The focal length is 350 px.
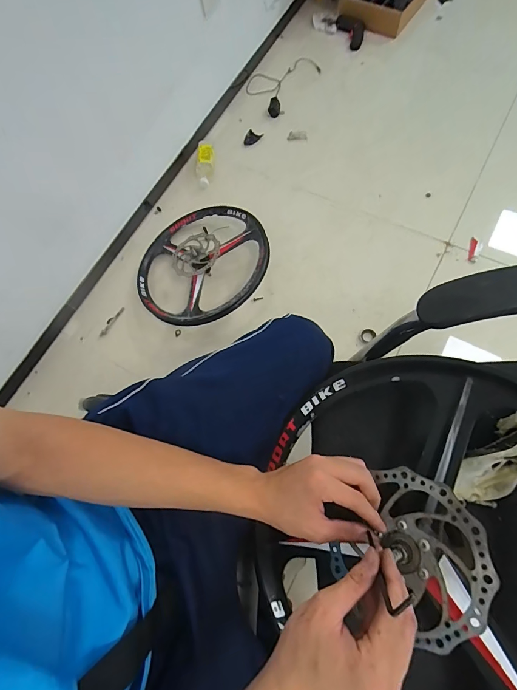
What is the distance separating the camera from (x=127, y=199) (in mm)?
1086

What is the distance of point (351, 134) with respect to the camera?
49.18 inches

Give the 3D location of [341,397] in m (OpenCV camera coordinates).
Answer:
(0.113, 0.072, 0.475)

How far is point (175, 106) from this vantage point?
1094 mm

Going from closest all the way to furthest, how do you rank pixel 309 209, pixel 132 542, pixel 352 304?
pixel 132 542 < pixel 352 304 < pixel 309 209

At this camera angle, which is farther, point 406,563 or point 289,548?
point 289,548

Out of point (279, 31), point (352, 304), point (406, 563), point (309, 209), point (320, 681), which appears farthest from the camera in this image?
point (279, 31)

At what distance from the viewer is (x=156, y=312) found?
100.8cm

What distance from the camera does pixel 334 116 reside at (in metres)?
1.279

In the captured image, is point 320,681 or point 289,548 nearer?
point 320,681

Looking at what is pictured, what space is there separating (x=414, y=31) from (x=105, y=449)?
6.185ft

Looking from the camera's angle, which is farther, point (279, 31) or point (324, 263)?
point (279, 31)

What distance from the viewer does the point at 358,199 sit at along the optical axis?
112.9 centimetres

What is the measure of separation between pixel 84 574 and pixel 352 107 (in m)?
1.558

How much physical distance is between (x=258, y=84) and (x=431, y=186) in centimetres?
77.9

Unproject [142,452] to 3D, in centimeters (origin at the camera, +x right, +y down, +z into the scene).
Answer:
(-11.6, 10.8, 34.8)

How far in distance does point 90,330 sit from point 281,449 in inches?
31.73

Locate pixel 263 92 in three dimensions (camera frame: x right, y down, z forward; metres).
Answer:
(0.019, -0.953, 1.316)

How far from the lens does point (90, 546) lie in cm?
35.0

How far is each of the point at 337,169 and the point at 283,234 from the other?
0.985ft

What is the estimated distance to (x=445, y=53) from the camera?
134.8cm

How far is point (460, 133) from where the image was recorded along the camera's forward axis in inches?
47.77

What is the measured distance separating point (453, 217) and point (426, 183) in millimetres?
152
